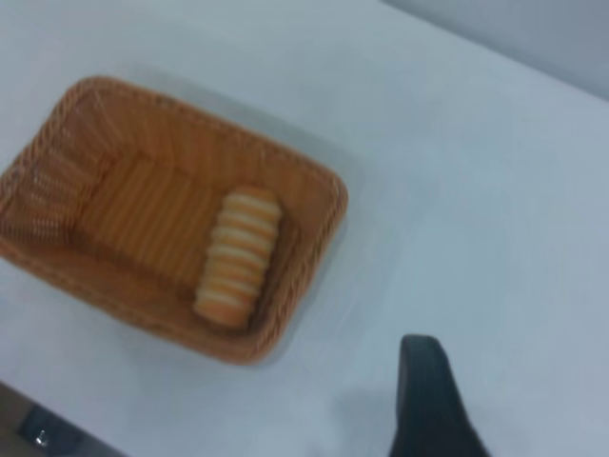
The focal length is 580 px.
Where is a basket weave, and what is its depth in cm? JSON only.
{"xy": [110, 199], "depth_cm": 61.7}
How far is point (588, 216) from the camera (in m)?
0.607
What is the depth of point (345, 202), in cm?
52.6
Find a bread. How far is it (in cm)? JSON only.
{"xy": [244, 233], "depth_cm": 55.3}
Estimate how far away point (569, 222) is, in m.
0.606
